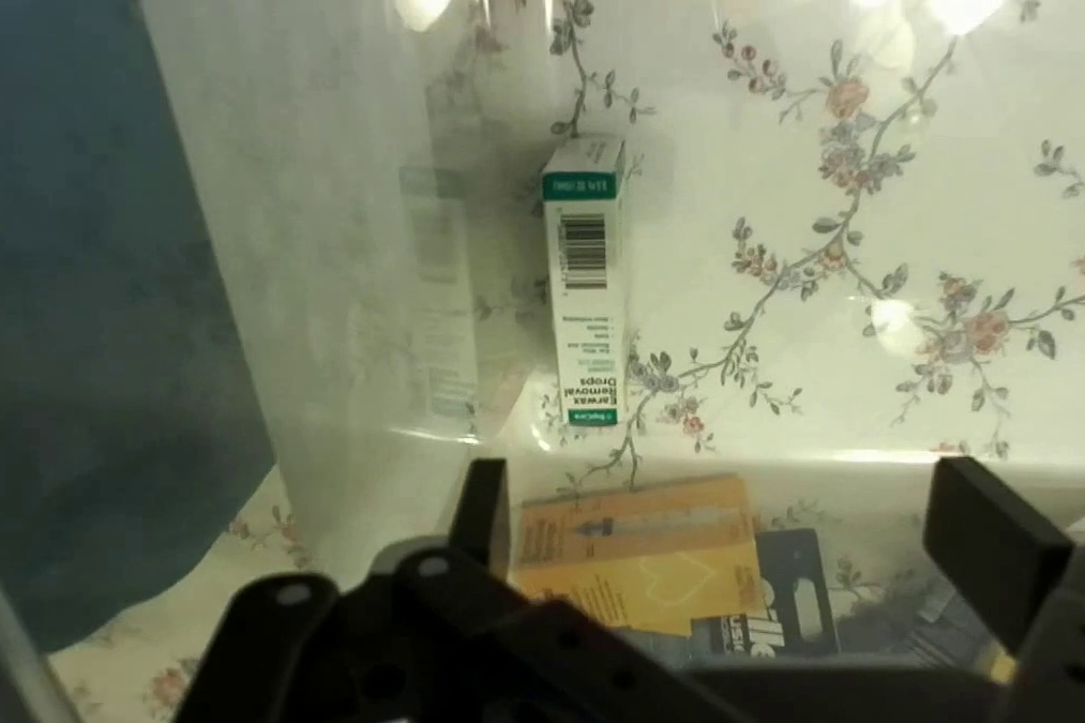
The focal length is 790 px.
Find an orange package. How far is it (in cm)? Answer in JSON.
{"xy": [642, 551], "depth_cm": 35.7}
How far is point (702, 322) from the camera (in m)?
0.344
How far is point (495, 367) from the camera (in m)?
0.356
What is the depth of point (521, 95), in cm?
29.8
